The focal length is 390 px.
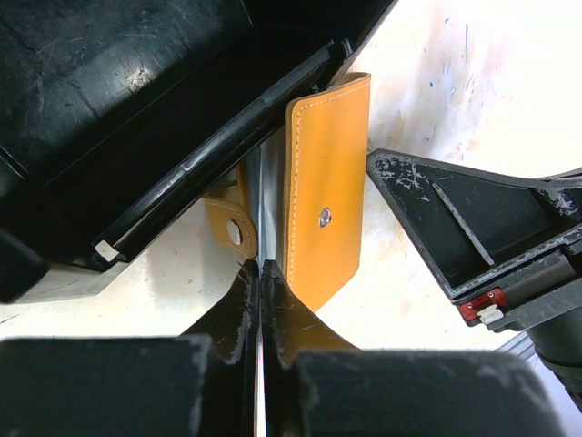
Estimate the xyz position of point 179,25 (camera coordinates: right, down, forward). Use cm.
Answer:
(-3.9, -6.7, 13.3)

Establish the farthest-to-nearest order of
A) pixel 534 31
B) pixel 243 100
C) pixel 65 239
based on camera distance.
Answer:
pixel 534 31 > pixel 243 100 > pixel 65 239

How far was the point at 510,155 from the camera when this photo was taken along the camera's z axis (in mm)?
351

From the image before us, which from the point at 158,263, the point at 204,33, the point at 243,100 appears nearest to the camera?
the point at 243,100

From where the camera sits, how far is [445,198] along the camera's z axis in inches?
7.75

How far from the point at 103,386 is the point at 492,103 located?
1.086ft

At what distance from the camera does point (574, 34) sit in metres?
0.352

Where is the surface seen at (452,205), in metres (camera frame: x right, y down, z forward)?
(0.077, -0.006, 0.196)

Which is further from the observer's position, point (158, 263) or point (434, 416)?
point (158, 263)

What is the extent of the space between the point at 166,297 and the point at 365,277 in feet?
0.469

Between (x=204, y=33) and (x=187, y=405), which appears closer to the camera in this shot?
(x=187, y=405)

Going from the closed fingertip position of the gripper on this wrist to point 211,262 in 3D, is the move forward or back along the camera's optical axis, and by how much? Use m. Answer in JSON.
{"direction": "forward", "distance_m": 0.031}

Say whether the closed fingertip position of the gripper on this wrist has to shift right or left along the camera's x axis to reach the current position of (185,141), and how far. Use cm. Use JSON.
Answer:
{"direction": "left", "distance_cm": 1.9}

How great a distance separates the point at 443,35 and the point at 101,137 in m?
0.204

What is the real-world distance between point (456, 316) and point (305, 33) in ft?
1.129

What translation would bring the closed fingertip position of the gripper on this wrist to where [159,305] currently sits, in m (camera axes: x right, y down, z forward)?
(-0.047, 0.019, 0.020)

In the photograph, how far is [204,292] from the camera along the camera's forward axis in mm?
183

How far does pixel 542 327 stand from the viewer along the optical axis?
19.4cm

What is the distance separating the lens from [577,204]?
0.180 metres

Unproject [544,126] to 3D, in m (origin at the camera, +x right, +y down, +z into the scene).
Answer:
(0.231, -0.085, 0.376)

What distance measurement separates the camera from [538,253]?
6.99 inches

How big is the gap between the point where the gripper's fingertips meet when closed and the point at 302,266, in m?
0.023

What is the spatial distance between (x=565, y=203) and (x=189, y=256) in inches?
6.53

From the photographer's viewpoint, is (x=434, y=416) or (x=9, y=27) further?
(x=9, y=27)

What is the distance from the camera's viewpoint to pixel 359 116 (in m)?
0.170

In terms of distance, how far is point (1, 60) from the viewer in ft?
0.342
